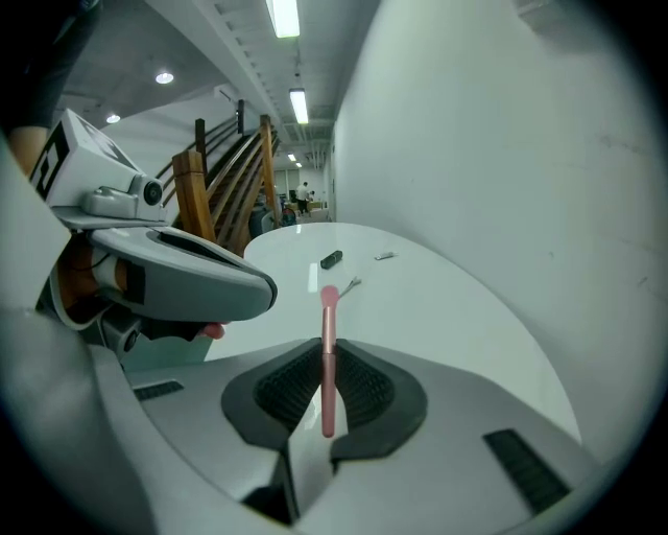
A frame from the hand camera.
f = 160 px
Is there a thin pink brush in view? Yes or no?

yes

